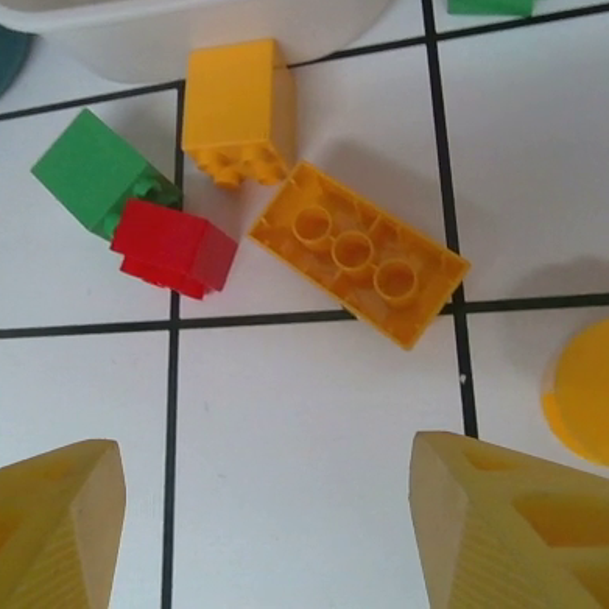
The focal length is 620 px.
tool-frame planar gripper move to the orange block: Left by 0.6 centimetres, up by 1.9 centimetres.
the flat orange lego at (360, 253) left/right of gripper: Right.
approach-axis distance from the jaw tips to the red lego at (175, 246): 11.0 centimetres.
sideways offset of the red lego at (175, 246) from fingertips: Left by 2.7 centimetres.
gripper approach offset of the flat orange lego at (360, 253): 10.3 centimetres.
